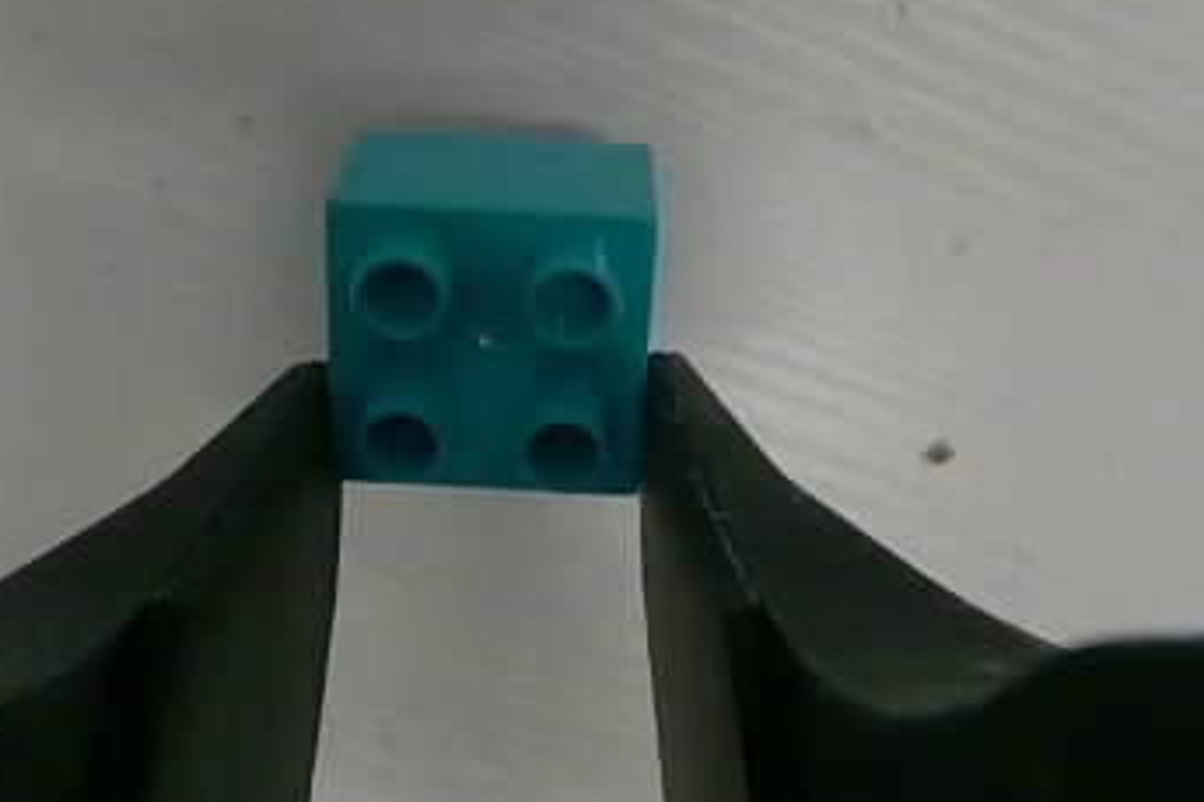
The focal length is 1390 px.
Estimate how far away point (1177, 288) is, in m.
0.167
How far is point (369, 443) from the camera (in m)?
0.131
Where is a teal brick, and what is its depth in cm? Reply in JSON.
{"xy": [484, 253], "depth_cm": 12.6}
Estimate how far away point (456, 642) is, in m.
0.184
